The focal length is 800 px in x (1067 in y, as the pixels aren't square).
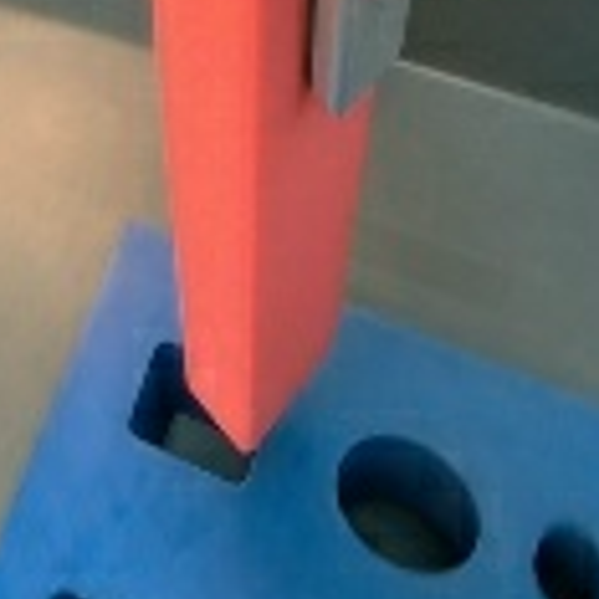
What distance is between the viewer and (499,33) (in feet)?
1.229

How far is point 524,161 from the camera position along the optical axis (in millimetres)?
375

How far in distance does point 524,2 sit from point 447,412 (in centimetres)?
16.5

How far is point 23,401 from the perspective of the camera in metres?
0.326

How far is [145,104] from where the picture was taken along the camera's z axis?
38.4cm

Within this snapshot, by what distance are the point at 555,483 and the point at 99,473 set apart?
5.77 inches

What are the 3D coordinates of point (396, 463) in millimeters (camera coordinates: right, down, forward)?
(33, 41, 283)

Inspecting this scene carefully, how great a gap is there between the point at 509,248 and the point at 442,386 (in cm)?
9.8

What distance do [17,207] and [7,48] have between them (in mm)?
76

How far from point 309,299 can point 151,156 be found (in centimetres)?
19.5

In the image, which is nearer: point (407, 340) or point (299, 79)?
point (299, 79)

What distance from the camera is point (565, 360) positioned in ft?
1.111

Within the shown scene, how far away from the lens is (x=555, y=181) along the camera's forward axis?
1.217 ft

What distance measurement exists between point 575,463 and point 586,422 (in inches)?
0.46

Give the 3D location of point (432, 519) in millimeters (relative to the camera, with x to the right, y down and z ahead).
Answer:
(47, 57, 296)

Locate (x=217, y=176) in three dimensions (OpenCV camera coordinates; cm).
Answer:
(-1.6, -1.8, 15.2)

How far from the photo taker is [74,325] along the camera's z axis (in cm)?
33.9

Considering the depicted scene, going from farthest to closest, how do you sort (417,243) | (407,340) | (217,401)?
(417,243) → (407,340) → (217,401)

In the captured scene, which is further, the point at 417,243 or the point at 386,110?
the point at 386,110

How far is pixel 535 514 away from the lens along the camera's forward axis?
0.263 metres

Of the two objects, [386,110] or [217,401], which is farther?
[386,110]

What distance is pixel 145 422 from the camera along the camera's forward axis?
29.0 centimetres

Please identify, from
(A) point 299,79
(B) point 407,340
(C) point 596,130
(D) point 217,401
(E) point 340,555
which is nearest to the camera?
(A) point 299,79
